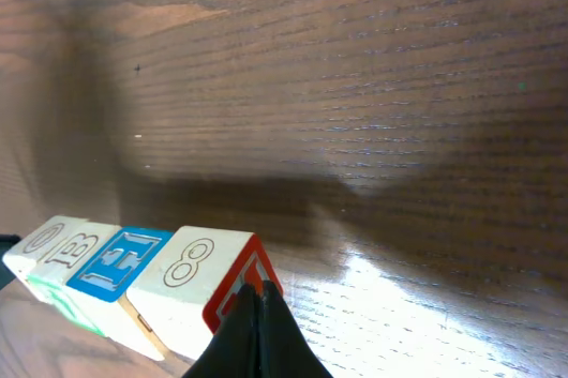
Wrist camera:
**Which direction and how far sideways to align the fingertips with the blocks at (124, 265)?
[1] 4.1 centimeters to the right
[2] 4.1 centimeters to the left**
2

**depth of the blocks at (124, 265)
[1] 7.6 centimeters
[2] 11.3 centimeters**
2

